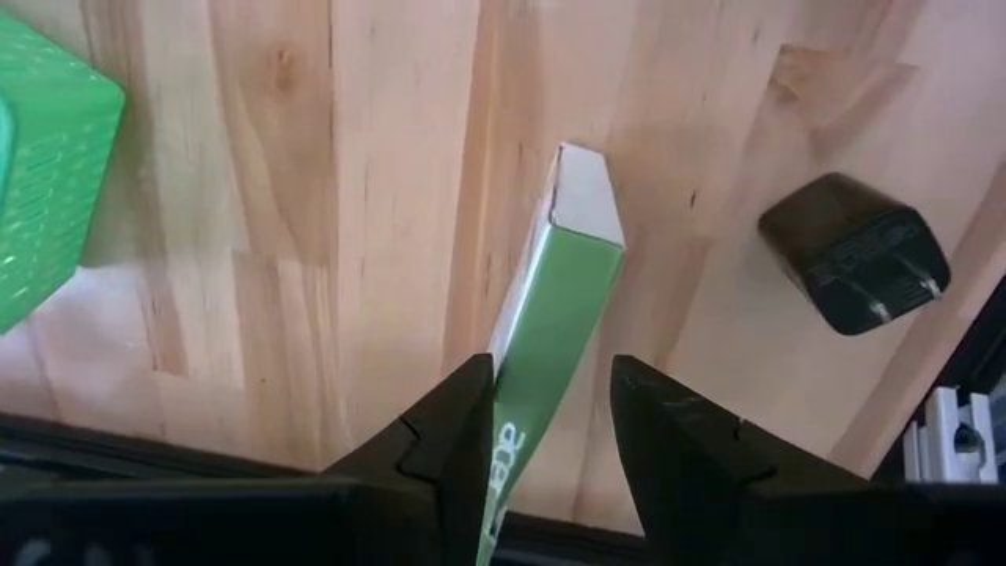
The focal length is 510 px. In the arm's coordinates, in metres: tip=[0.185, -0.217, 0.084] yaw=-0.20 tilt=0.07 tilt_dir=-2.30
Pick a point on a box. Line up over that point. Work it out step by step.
Box: at (554, 299)
Spot straight below the gripper: (554, 376)
Error right in the picture: about -0.001 m
Error up in the picture: about 0.021 m
Picture right, in the arm's axes = (cos(yaw), sin(yaw)) = (cos(-0.20), sin(-0.20)) = (0.980, -0.199)
Picture up, in the arm's axes = (-sin(yaw), cos(yaw)) = (0.199, 0.980)
Move = error right * picture right + error up * picture up = -0.001 * (0.980, -0.199) + 0.021 * (0.199, 0.980) = (0.003, 0.021) m
Target = tip + move = (0.185, -0.217) + (0.003, 0.021) = (0.188, -0.196) m
Distance to move = sqrt(0.003^2 + 0.021^2) = 0.021 m
Lined up to begin with (within 0.02 m)? 0.021 >= 0.02, so no
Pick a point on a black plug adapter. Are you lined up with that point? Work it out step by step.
Black plug adapter: at (857, 250)
Spot straight below the gripper: (554, 376)
Error right in the picture: about 0.078 m
Error up in the picture: about 0.018 m
Picture right, in the arm's axes = (cos(yaw), sin(yaw)) = (cos(-0.20), sin(-0.20)) = (0.980, -0.199)
Picture up, in the arm's axes = (-sin(yaw), cos(yaw)) = (0.199, 0.980)
Move = error right * picture right + error up * picture up = 0.078 * (0.980, -0.199) + 0.018 * (0.199, 0.980) = (0.080, 0.002) m
Target = tip + move = (0.185, -0.217) + (0.080, 0.002) = (0.265, -0.215) m
Distance to move = sqrt(0.080^2 + 0.002^2) = 0.080 m
Lined up (within 0.02 m)? 0.080 >= 0.02, so no
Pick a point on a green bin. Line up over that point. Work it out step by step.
Green bin: at (38, 187)
Spot straight below the gripper: (554, 376)
Error right in the picture: about -0.153 m
Error up in the picture: about 0.029 m
Picture right, in the arm's axes = (cos(yaw), sin(yaw)) = (cos(-0.20), sin(-0.20)) = (0.980, -0.199)
Picture up, in the arm's axes = (-sin(yaw), cos(yaw)) = (0.199, 0.980)
Move = error right * picture right + error up * picture up = -0.153 * (0.980, -0.199) + 0.029 * (0.199, 0.980) = (-0.144, 0.059) m
Target = tip + move = (0.185, -0.217) + (-0.144, 0.059) = (0.041, -0.158) m
Distance to move = sqrt((-0.144)^2 + 0.059^2) = 0.156 m
Lined up to begin with (within 0.02 m)? 0.156 >= 0.02, so no
